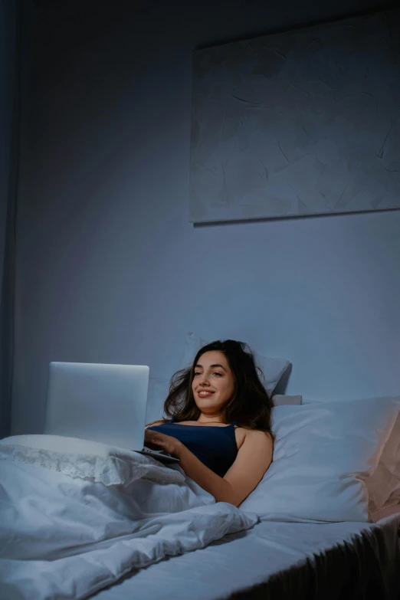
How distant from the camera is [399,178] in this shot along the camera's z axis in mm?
2355

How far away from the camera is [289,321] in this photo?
2561 millimetres

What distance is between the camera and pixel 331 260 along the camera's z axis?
2494 millimetres

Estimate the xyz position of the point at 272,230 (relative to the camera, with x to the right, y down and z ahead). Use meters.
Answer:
(0.28, -0.27, 2.62)

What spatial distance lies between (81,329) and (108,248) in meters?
0.40

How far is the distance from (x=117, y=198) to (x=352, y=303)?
3.96 ft

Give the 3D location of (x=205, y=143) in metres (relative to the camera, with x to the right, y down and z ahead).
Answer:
(0.02, -0.65, 2.77)

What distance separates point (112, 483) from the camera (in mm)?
1451

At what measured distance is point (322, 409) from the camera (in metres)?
2.12

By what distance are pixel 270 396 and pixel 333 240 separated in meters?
0.62

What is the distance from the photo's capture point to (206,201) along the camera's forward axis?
274cm

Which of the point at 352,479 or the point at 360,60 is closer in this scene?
the point at 352,479

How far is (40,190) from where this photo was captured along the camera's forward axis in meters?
3.31

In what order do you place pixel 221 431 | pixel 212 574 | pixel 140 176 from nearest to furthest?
1. pixel 212 574
2. pixel 221 431
3. pixel 140 176

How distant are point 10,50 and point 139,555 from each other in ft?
8.90

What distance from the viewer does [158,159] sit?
2941mm

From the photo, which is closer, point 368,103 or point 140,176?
point 368,103

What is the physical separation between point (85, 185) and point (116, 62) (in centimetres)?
58

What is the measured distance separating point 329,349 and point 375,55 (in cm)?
108

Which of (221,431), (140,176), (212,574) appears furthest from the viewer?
(140,176)

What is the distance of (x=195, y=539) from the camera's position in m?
1.46

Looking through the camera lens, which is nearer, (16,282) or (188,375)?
(188,375)

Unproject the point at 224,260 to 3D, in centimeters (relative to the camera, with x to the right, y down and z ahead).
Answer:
(10, -16, 273)
